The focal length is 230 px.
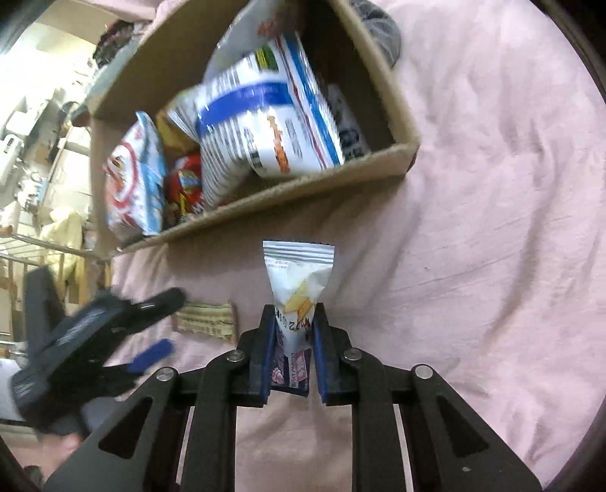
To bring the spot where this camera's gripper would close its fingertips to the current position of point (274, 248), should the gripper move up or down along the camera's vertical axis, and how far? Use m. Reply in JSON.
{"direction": "up", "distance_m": 0.038}

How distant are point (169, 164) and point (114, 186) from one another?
0.060 metres

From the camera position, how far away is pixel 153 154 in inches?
6.83

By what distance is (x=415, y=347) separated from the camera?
123mm

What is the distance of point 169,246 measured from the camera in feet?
0.868

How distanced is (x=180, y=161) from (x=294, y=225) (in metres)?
0.127

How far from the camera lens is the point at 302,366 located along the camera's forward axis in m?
0.109

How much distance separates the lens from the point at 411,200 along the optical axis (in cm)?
14.1

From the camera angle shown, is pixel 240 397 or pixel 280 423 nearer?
pixel 240 397

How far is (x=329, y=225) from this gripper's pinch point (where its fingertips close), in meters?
0.072

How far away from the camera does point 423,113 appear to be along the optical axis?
0.458ft

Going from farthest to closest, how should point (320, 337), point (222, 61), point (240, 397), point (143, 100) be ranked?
point (143, 100) → point (222, 61) → point (320, 337) → point (240, 397)

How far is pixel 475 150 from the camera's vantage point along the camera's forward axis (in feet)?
0.389

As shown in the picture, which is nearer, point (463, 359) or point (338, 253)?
point (463, 359)

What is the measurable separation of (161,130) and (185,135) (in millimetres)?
26

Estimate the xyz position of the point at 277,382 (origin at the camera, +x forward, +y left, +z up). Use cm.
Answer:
(10.4, 0.8, -6.5)

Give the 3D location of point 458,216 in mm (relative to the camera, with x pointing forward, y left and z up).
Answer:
(123, -107, 23)

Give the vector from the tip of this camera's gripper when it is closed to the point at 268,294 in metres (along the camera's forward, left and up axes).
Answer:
(0.053, 0.021, 0.003)

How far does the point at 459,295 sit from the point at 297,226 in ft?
0.416

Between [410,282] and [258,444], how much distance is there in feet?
0.630

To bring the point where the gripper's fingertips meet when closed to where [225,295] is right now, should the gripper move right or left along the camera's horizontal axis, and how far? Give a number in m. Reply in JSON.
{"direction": "left", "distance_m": 0.062}

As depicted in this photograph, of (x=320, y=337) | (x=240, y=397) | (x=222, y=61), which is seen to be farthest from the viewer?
(x=222, y=61)

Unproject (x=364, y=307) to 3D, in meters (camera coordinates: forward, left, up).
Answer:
(0.145, -0.046, -0.036)

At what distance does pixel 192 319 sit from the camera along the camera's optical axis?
22.1 centimetres

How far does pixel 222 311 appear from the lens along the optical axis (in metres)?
0.201

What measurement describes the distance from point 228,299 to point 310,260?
129 millimetres

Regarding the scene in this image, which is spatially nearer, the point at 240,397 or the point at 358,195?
the point at 240,397
